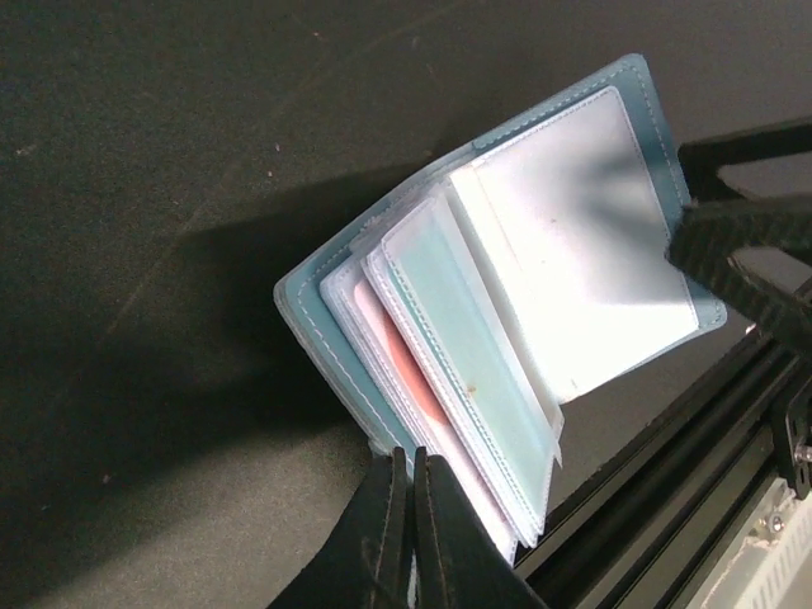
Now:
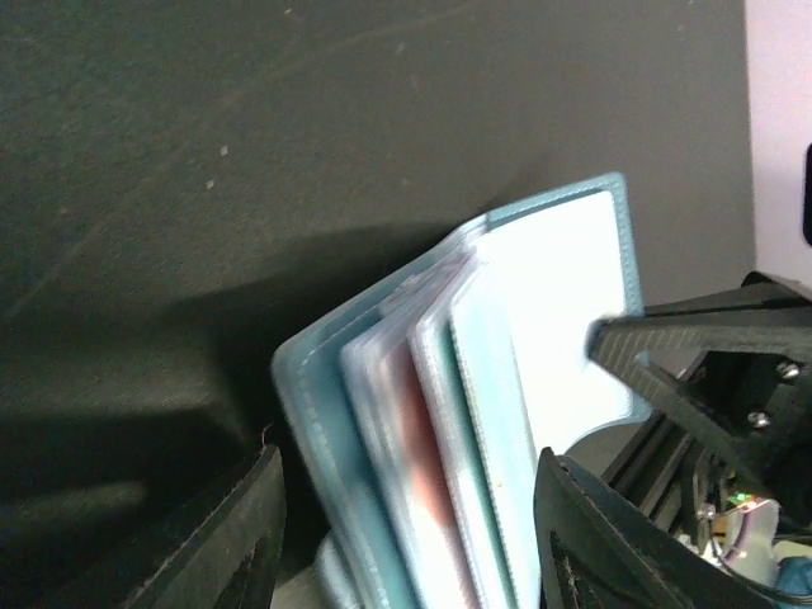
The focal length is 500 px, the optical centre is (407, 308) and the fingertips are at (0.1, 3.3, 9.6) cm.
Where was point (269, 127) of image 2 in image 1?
[310, 125]
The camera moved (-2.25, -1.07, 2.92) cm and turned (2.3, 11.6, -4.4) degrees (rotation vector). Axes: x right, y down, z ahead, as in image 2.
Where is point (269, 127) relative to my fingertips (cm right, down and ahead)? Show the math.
Same point in image 1: (310, 125)
Lens distortion: small
With the camera's turn undone = (310, 125) rotated by (-2.3, -11.6, 4.4) degrees = (216, 126)
Disparity in x = 216 − 269 = -53 px
Pixels from centre = 216 − 407 = -191 px
Depth = (focal length × move right − pixels from centre × move ahead) ÷ disparity = (500 × (-2.25) − (-191) × 2.92) ÷ (-53) = (-1125 − (-557.72)) ÷ (-53) = -567.28 ÷ (-53) = 10.7 cm
Right of the camera = (x − centre x) × depth ÷ focal length = (269 − 407) × 10.7 ÷ 500 = -3.0 cm
Down from the camera = (y − centre y) × depth ÷ focal length = (127 − 308) × 10.7 ÷ 500 = -3.9 cm
Offset = (right, down, depth) − fingertips = (-3.0, -3.9, 10.7) − (0.1, 3.3, 9.6) = (-3.1, -7.2, 1.1) cm
Between the fingers? no
